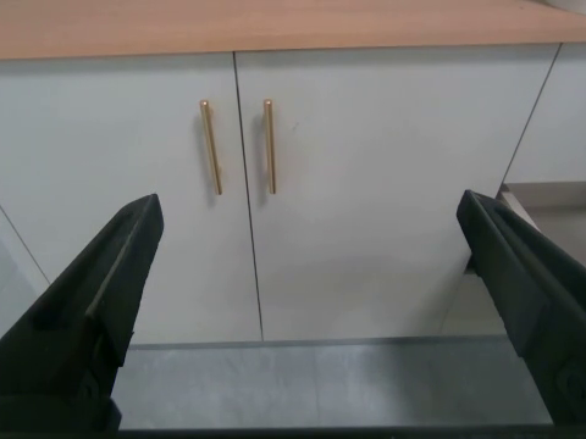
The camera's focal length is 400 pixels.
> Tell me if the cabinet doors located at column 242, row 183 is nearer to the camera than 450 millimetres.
no
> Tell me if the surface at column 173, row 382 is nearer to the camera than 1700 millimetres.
yes
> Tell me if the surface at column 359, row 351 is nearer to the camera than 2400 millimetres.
yes
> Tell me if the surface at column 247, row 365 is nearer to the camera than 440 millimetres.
no
